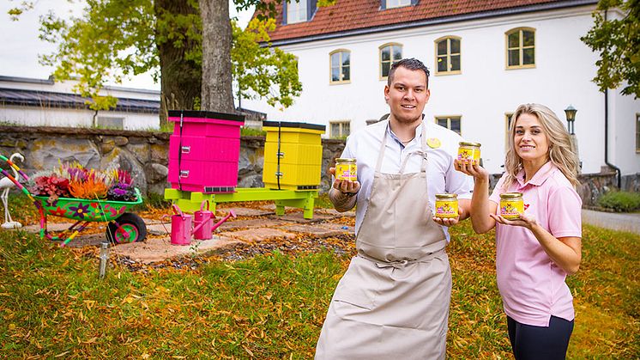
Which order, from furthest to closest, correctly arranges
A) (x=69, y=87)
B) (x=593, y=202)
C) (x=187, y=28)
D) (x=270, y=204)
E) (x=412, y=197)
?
1. (x=69, y=87)
2. (x=593, y=202)
3. (x=187, y=28)
4. (x=270, y=204)
5. (x=412, y=197)

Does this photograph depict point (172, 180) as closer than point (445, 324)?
No

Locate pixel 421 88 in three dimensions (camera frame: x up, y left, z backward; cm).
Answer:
(44, -50, -304)

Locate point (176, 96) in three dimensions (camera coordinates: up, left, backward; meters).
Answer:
(1.65, 2.85, -12.39)

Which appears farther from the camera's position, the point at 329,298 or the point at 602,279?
the point at 602,279

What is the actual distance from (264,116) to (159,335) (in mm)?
22637

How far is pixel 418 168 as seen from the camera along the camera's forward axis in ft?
10.0

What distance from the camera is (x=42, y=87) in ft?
93.4

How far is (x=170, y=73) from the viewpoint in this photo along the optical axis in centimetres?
1253

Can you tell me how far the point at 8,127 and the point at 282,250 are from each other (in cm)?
422

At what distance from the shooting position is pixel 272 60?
14312 millimetres

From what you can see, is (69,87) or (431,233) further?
(69,87)

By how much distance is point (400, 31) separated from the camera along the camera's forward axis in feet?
78.1

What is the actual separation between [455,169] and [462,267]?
4.03 meters

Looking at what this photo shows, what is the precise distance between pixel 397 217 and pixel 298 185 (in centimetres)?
554

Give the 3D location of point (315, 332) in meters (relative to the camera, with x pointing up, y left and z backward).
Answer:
(-1.13, 0.03, -4.62)

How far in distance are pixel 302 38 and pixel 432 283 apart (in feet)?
78.1

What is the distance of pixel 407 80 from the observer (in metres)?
3.04

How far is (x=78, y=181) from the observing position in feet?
19.1

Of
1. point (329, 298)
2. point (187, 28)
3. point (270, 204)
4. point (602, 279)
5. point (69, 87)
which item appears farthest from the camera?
point (69, 87)

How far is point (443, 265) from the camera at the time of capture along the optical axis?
10.1 ft

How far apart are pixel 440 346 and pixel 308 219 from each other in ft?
18.3

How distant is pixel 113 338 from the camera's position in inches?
163
